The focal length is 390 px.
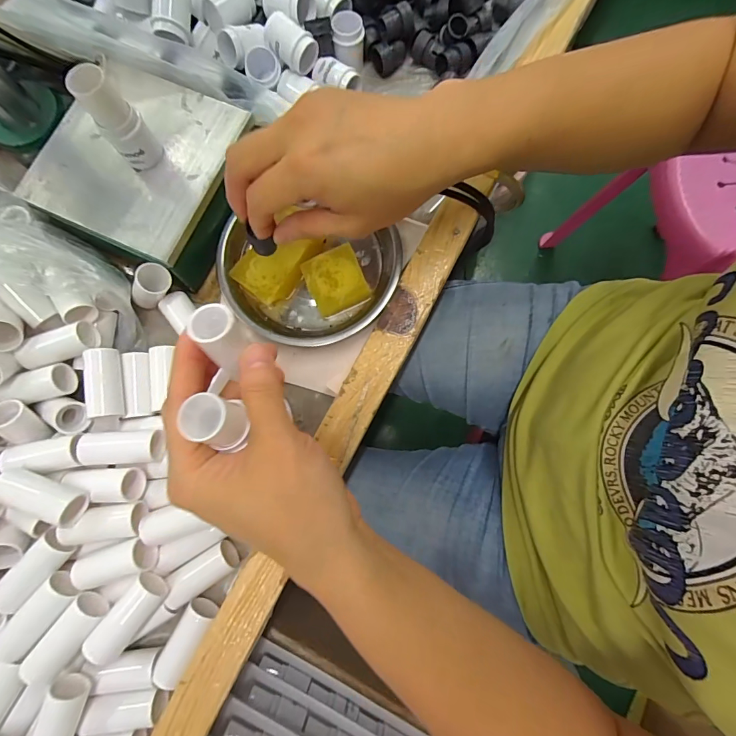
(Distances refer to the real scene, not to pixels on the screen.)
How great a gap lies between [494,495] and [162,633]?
0.292m

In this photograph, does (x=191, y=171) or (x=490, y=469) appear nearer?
(x=191, y=171)

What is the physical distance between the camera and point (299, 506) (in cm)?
17.0

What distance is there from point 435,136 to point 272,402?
161 mm

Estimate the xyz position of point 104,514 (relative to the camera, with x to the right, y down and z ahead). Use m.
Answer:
(-0.163, 0.090, 0.242)

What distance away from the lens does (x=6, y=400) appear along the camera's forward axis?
0.253 m

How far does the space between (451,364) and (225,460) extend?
0.268 meters

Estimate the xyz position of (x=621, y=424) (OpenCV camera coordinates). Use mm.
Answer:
(175, 39, 270)

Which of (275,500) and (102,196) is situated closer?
(275,500)

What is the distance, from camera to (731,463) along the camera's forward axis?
0.185 metres

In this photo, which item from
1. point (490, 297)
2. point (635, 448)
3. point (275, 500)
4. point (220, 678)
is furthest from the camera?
point (490, 297)

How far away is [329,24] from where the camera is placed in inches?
11.80

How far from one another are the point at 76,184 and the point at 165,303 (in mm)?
96

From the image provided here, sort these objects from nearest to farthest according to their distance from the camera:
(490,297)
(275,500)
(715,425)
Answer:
(275,500) → (715,425) → (490,297)

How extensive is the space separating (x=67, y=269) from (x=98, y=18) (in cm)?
17.6

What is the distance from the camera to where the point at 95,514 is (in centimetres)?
24.1

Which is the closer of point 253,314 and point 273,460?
point 273,460

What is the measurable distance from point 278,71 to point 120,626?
396 mm

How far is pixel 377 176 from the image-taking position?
8.00 inches

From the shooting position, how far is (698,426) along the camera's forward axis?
0.660ft

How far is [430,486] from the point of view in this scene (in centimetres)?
41.1

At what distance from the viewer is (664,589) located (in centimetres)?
19.9

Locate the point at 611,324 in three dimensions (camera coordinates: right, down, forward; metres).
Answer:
(0.207, -0.037, 0.333)
